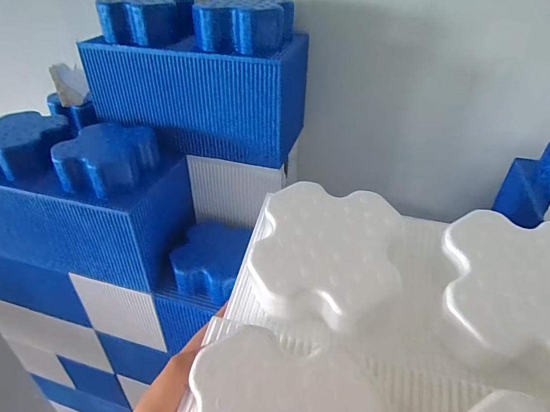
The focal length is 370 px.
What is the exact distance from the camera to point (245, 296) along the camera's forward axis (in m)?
0.33

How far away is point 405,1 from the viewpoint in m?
0.50

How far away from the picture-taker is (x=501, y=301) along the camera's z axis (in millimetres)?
264

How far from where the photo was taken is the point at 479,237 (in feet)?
0.96

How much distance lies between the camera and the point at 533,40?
502 mm

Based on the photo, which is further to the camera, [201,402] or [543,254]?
[543,254]

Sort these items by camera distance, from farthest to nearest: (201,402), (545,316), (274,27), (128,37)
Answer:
(128,37), (274,27), (545,316), (201,402)

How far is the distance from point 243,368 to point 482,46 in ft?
1.74

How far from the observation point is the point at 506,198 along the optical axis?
0.55 m

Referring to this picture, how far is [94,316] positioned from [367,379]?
1.805 ft

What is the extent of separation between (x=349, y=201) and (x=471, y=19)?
0.36 metres

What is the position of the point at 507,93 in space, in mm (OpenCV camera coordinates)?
(333, -161, 536)

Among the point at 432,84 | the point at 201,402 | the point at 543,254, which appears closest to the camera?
the point at 201,402

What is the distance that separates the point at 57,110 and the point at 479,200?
718 millimetres

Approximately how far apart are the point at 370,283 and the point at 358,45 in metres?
0.41

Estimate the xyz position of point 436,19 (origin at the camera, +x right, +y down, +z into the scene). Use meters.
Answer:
(0.220, -0.254, 0.505)

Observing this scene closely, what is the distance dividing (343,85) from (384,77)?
0.06 meters

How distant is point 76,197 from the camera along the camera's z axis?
480 millimetres

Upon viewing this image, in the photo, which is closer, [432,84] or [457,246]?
[457,246]

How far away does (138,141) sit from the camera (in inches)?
19.24

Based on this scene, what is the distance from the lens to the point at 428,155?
0.60 meters

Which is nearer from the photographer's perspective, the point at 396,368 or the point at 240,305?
the point at 396,368

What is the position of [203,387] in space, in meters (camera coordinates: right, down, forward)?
(-0.043, 0.108, 0.216)
